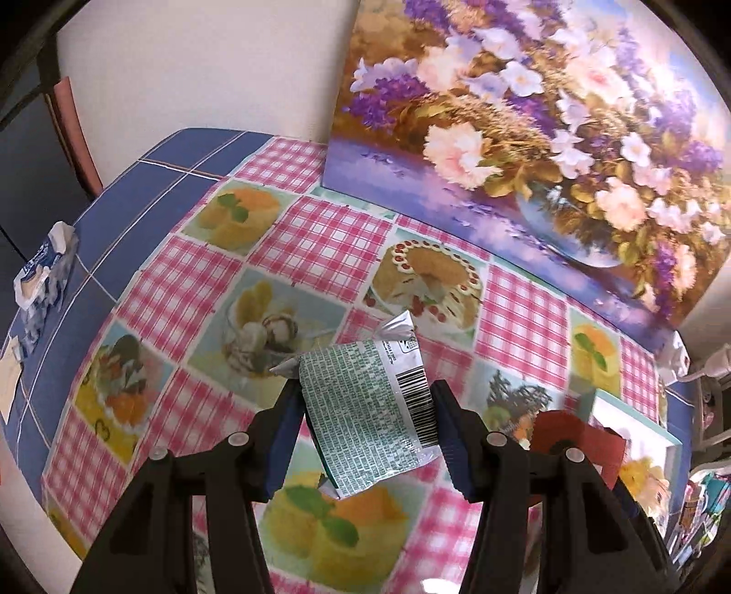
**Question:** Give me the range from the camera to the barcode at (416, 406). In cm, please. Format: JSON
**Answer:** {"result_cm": 10.1}

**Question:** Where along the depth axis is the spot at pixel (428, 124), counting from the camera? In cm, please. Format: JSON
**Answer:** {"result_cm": 23.9}

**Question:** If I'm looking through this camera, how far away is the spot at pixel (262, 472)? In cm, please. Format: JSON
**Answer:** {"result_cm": 6.3}

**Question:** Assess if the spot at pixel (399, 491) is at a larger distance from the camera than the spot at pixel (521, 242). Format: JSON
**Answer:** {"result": false}

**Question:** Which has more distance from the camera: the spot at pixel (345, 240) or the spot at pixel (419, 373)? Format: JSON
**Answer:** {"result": "spot at pixel (345, 240)"}

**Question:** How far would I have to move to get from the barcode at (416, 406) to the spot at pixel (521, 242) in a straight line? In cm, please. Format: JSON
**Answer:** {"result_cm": 27.4}

